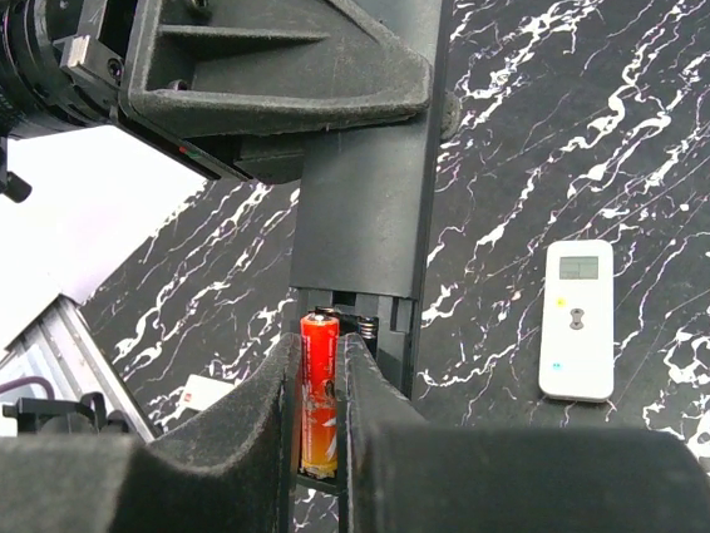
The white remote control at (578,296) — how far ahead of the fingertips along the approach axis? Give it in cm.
Approximately 17.2 cm.

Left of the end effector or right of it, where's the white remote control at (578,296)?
Right.

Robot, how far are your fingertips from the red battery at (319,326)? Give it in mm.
Approximately 14 mm.

